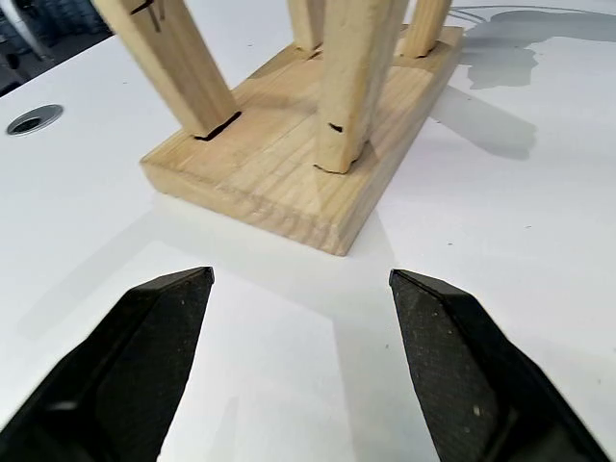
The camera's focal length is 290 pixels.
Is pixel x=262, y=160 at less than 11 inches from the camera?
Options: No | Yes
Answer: Yes
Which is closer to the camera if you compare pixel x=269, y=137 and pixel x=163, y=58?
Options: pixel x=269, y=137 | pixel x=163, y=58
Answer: pixel x=163, y=58
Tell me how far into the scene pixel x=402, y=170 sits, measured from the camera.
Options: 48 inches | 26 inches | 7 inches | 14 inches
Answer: 7 inches
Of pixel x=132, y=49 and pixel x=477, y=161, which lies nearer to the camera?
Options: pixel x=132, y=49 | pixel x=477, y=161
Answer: pixel x=132, y=49
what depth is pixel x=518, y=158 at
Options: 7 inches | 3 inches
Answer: 7 inches
